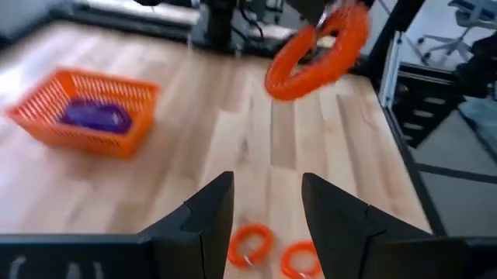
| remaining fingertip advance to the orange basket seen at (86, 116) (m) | 0.223 |
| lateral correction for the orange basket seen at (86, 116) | left |
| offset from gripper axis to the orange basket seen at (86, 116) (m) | 0.227 to the left; 0.025 down |
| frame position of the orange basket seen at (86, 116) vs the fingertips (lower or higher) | higher |
